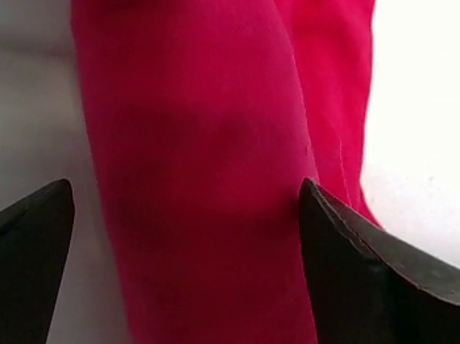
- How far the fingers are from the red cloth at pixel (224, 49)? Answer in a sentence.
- The Euclidean distance from the gripper fingertips to the red cloth at pixel (224, 49) is 0.044 meters.
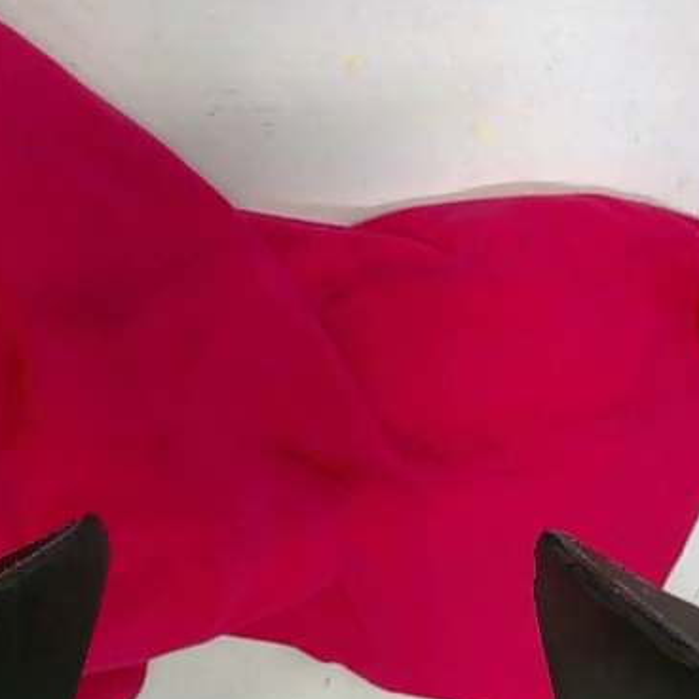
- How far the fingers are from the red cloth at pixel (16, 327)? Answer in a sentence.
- The Euclidean distance from the gripper fingertips to the red cloth at pixel (16, 327) is 0.167 meters.
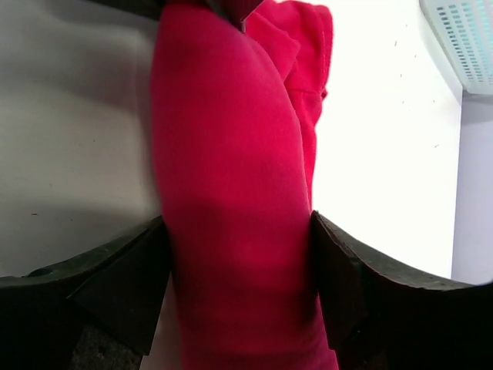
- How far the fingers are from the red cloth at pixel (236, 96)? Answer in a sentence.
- The Euclidean distance from the gripper fingertips to the red cloth at pixel (236, 96) is 0.062 meters.
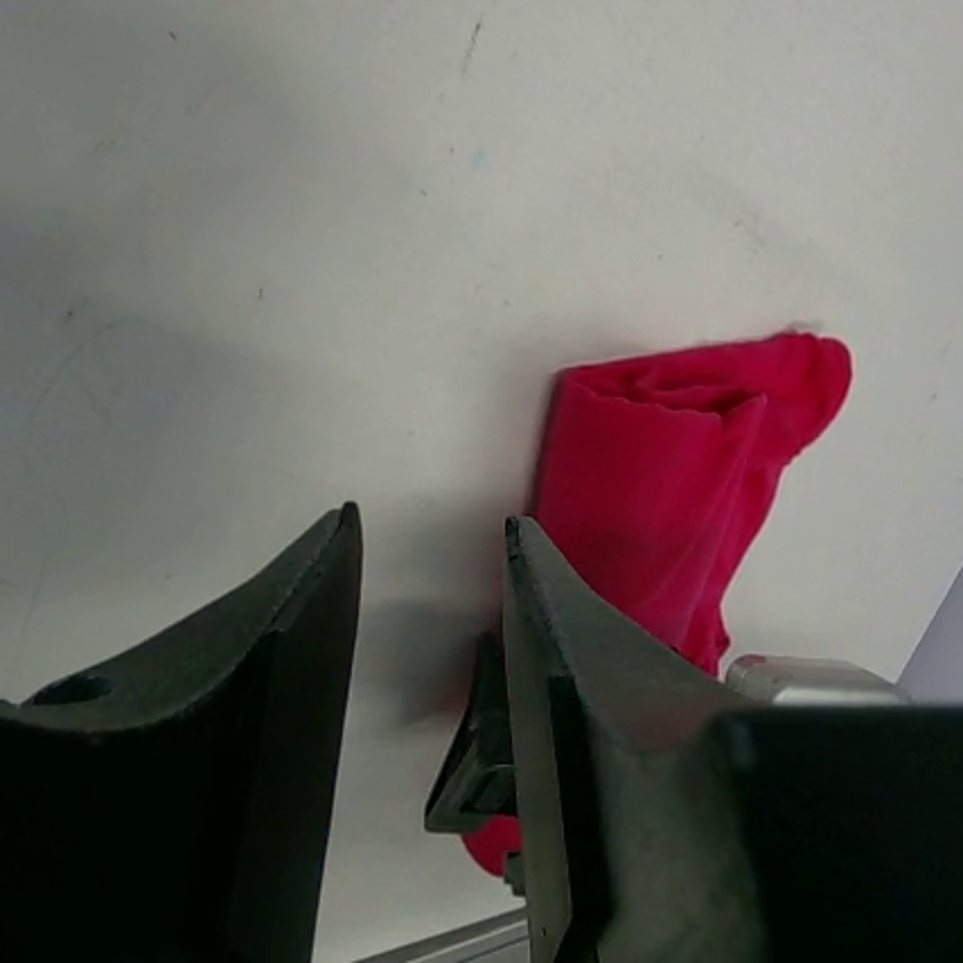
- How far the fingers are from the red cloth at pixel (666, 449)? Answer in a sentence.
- The Euclidean distance from the gripper fingertips to the red cloth at pixel (666, 449) is 0.200 meters.
